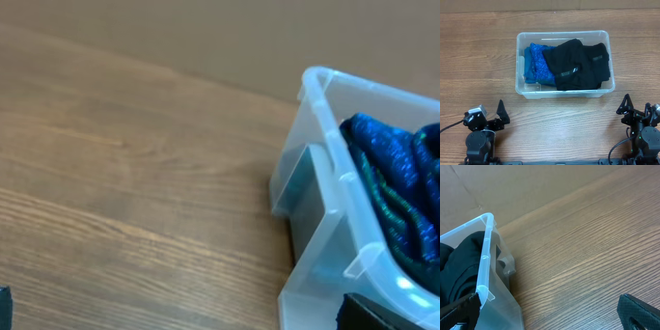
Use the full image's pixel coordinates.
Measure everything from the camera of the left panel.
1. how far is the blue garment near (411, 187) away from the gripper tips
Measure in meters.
0.253
